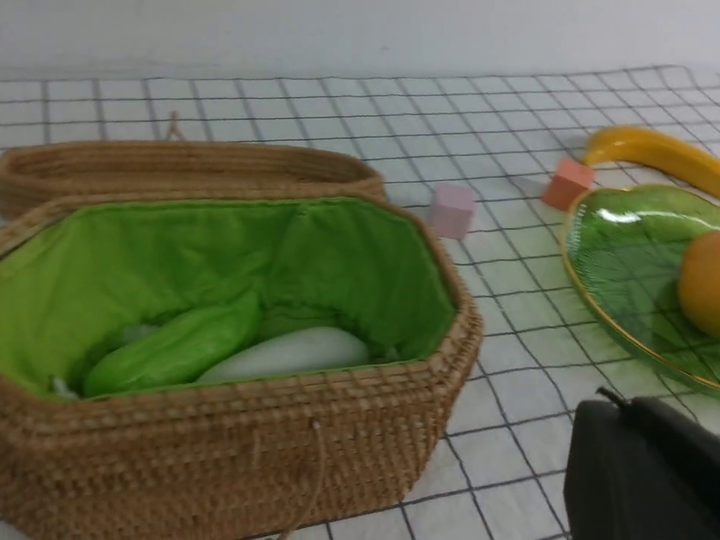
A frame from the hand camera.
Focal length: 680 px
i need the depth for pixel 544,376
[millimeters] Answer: Roughly 521 millimeters
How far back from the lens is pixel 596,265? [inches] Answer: Roughly 24.9 inches
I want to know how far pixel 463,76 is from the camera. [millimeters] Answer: Roughly 880 millimeters
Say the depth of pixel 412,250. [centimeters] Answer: Roughly 40.3 centimeters
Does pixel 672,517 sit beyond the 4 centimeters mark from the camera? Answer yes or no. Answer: Yes
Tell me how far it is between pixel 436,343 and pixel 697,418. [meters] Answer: Roughly 0.266 meters
